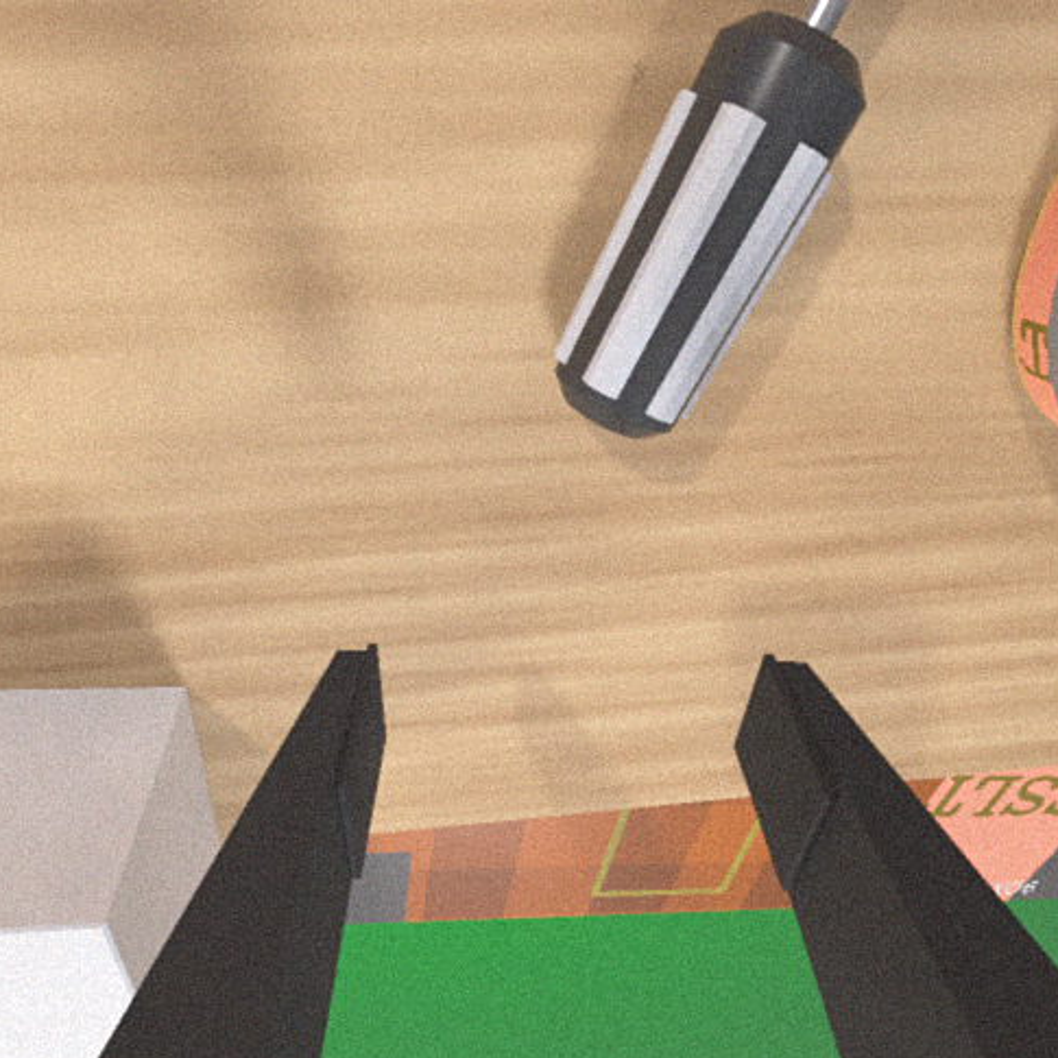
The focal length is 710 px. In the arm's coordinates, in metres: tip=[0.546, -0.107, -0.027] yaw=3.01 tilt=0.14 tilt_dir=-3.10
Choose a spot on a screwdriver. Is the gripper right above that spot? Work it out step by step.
Screwdriver: pixel (710, 217)
Spot straight below the gripper: (512, 521)
Offset right in the picture ≈ 0.019 m
Offset up in the picture ≈ 0.053 m
Picture right, in the arm's axes = (cos(yaw), sin(yaw)) = (cos(3.01), sin(3.01)) = (-0.991, 0.131)
Picture up, in the arm's axes = (-sin(yaw), cos(yaw)) = (-0.131, -0.991)
Move = offset right × picture right + offset up × picture up = 0.019 × (-0.991, 0.131) + 0.053 × (-0.131, -0.991) = (-0.026, -0.050) m
Goal = tip + move = (0.546, -0.107) + (-0.026, -0.050) = (0.520, -0.157) m
Distance to move = √((-0.026)² + (-0.050)²) = 0.056 m
Lined up (within 0.02 m)? 0.056 ≥ 0.02, so no
